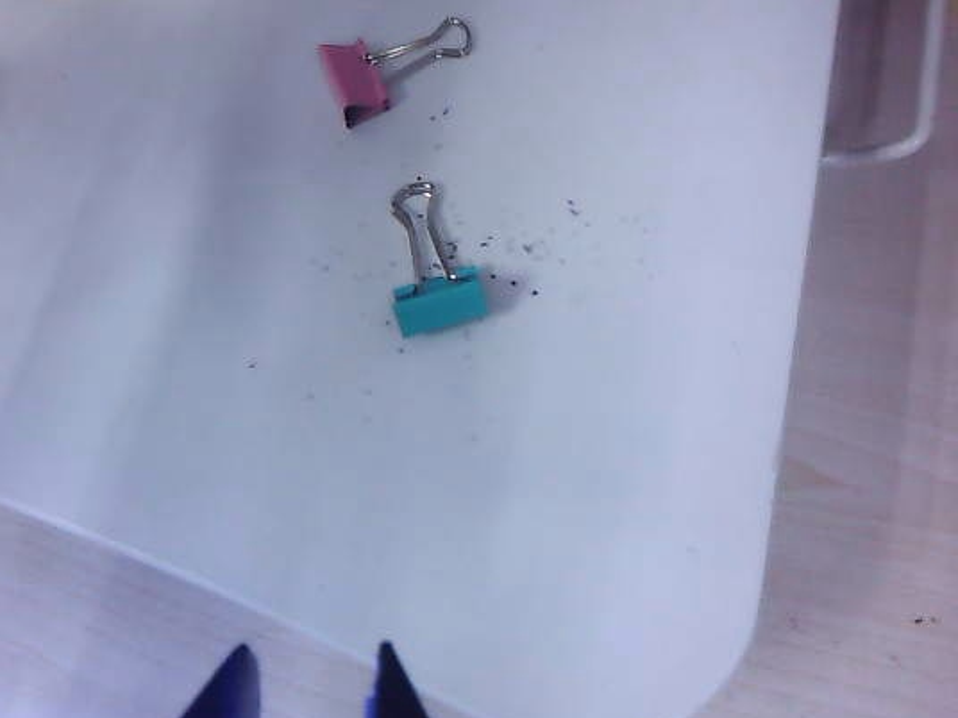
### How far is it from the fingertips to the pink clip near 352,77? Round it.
20 centimeters

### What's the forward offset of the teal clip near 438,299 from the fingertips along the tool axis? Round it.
14 centimeters

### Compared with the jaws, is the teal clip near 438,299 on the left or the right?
Right

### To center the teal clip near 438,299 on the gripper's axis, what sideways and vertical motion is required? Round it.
2 centimeters right, 3 centimeters down

